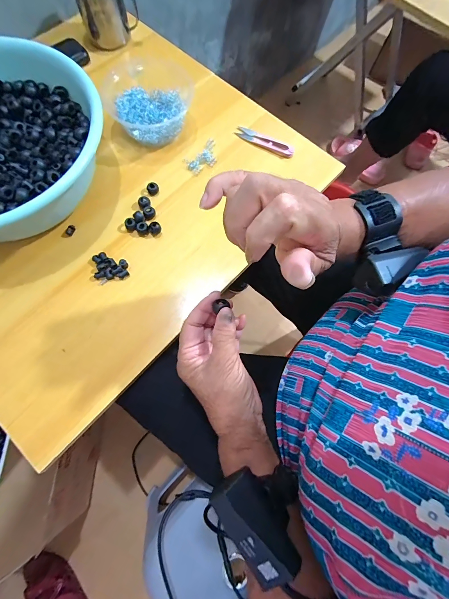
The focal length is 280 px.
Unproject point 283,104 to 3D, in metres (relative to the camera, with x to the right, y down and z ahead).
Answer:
(0.237, -0.781, 1.122)

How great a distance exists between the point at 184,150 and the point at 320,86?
944 millimetres

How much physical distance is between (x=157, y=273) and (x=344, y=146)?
3.394 ft

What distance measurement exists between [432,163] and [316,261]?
1.315 meters

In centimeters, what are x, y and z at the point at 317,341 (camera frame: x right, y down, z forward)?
(10.6, 4.8, 31.9)

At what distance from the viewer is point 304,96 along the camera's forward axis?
3.586 ft

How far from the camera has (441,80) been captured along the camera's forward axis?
25.60 inches

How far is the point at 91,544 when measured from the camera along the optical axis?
695 millimetres

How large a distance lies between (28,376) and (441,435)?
40.7 cm

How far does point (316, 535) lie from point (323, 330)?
0.191 metres

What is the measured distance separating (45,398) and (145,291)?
0.175m

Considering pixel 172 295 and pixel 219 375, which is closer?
pixel 219 375

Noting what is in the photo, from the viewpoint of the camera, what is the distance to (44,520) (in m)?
0.517

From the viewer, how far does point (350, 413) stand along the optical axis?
20.2 centimetres

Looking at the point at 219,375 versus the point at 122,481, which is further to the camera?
the point at 122,481

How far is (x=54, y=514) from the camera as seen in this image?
54.0 centimetres

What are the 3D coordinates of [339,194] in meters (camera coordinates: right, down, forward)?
(0.376, -0.343, 0.910)

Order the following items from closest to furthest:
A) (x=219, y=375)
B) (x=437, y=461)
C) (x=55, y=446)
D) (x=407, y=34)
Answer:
(x=437, y=461) → (x=219, y=375) → (x=55, y=446) → (x=407, y=34)

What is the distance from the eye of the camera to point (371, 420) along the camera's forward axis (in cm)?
18.6

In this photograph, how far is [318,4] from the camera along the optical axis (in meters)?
1.015

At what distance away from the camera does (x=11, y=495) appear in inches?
18.23

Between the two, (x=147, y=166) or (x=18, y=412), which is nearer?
(x=18, y=412)

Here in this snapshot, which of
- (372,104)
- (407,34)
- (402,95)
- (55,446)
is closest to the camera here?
(55,446)
